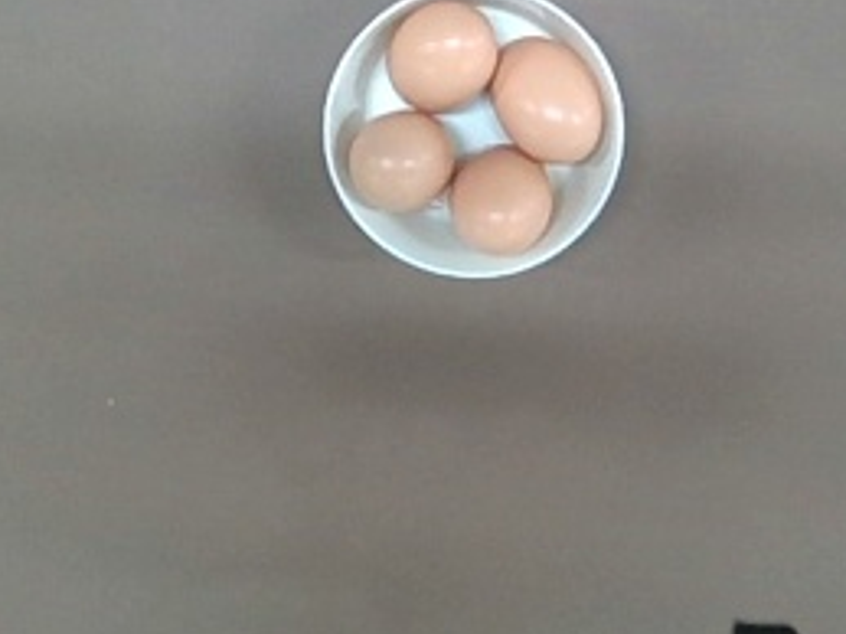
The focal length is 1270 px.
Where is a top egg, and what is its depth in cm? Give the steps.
Pixel: (439, 53)
Endpoints: (442, 1), (442, 109)
Apparent size = 109 - 1 = 108 px
Real size: about 4.2 cm
Distance = focal length * real size / apparent size = 1270 * 4.2 / 108 = 49.4 cm
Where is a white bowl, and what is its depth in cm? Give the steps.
Pixel: (419, 240)
Endpoints: (325, 130), (622, 130)
Apparent size = 622 - 325 = 297 px
Real size: about 12.0 cm
Distance = focal length * real size / apparent size = 1270 * 12.0 / 297 = 51.3 cm
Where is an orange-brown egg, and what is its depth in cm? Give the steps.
Pixel: (550, 102)
Endpoints: (527, 41), (568, 162)
Apparent size = sqrt((568 - 527)^2 + (162 - 41)^2) = 128 px
Real size: about 5.1 cm
Distance = focal length * real size / apparent size = 1270 * 5.1 / 128 = 50.6 cm
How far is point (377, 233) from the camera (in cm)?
52.0
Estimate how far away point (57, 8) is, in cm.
54.5
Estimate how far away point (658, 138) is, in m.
0.550
